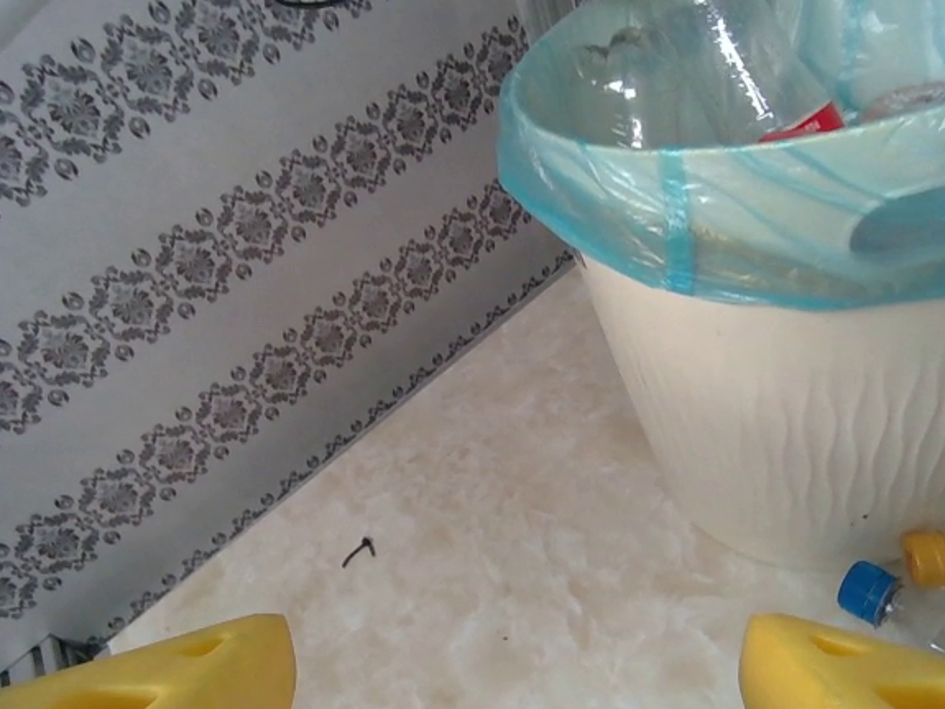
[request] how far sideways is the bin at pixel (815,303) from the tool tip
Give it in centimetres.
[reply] right 10.9 cm
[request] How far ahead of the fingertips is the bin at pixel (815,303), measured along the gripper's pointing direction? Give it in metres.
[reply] 0.157 m
